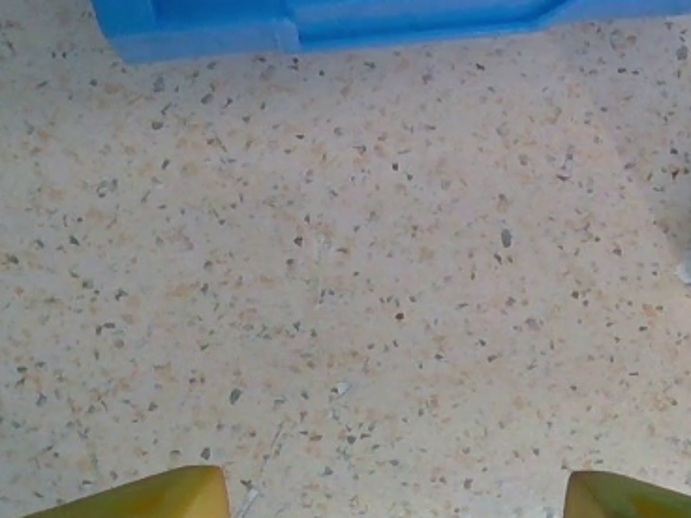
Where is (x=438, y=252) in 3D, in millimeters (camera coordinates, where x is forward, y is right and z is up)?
(224, 29, 2)

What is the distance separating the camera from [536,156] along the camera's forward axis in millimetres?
226

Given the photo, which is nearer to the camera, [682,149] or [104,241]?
[104,241]

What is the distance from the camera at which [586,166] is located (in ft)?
0.750

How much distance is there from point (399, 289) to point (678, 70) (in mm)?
117

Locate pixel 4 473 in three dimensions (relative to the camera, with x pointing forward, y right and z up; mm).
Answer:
(212, -96, -61)

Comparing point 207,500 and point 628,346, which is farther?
point 628,346

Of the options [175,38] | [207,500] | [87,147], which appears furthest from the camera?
[87,147]

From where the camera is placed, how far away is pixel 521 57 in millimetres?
224

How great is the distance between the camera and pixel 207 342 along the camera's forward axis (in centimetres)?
21.7

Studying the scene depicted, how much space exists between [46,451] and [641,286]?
0.616ft

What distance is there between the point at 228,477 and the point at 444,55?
0.143 metres

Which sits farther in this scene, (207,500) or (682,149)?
(682,149)

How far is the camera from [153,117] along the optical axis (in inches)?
8.34

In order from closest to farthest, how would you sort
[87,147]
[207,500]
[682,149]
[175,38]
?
[207,500] < [175,38] < [87,147] < [682,149]

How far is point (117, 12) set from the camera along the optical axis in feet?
0.497

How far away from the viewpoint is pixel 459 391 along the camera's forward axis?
22.7 cm

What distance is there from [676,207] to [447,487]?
11.7 cm

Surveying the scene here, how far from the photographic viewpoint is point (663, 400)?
236 millimetres

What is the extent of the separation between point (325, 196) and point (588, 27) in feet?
0.328

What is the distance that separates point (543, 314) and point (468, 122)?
6.5 cm

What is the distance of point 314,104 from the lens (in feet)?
0.713

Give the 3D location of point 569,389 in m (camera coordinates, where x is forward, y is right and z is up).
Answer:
(0.232, 0.072, -0.042)
